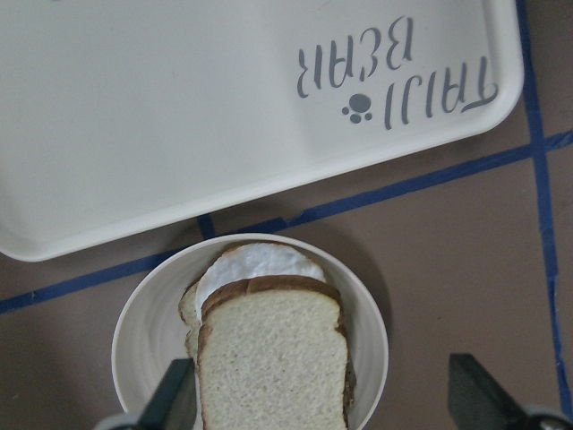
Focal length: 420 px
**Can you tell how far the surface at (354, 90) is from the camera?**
It's roughly 282 mm from the lens.

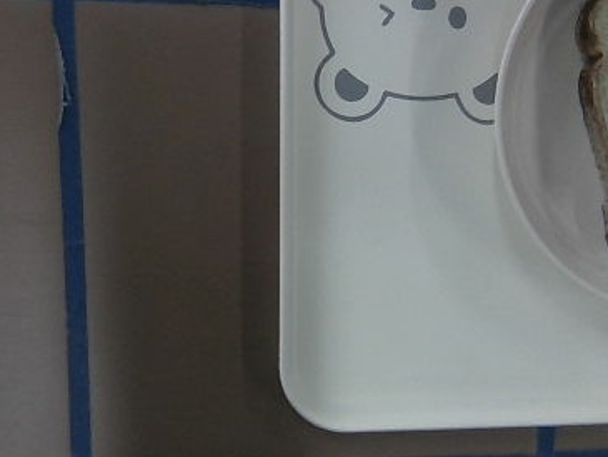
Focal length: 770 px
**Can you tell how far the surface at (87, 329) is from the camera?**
It's roughly 368 mm from the lens.

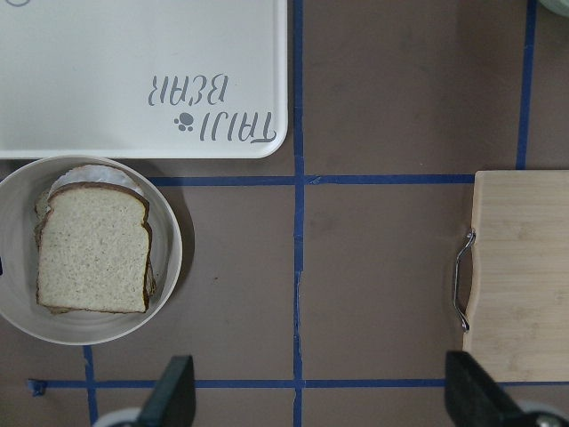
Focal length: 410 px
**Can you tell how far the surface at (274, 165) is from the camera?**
It's roughly 443 mm from the lens.

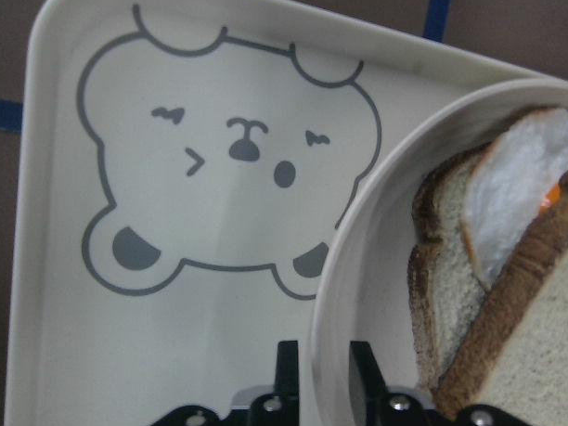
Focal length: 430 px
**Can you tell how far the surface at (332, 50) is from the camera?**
It's roughly 171 mm from the lens.

